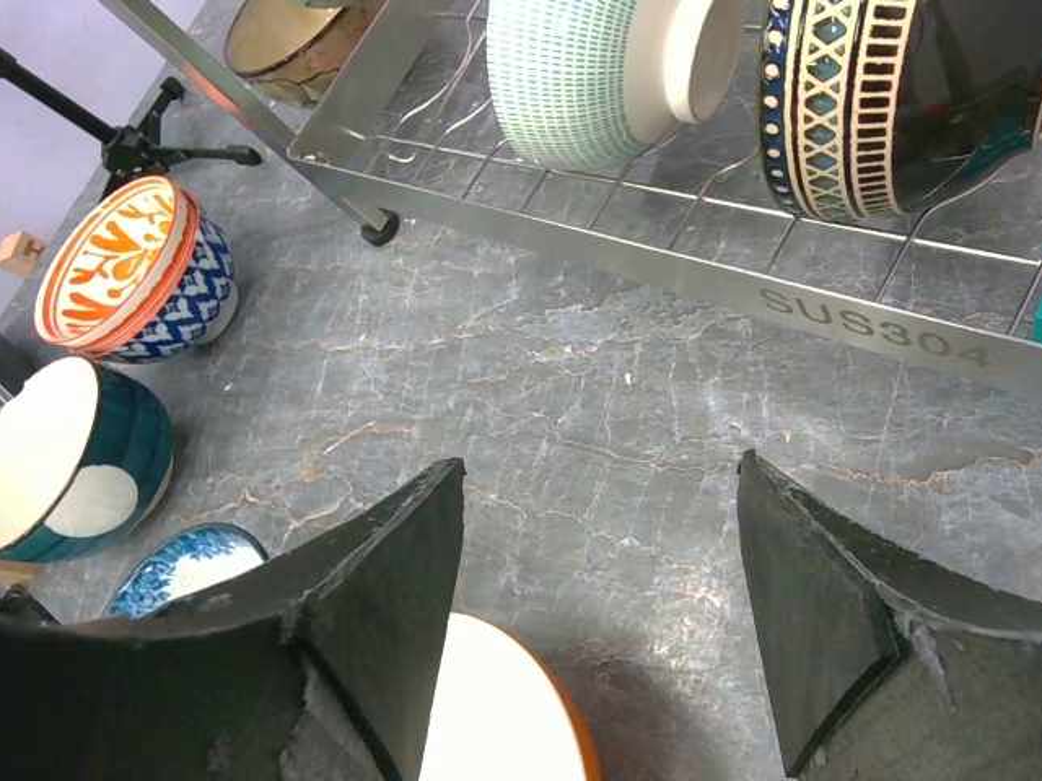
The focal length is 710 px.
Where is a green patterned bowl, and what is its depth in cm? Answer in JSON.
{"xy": [612, 69], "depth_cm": 22.7}
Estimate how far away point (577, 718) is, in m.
0.199
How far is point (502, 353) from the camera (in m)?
0.333
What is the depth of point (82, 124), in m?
0.522
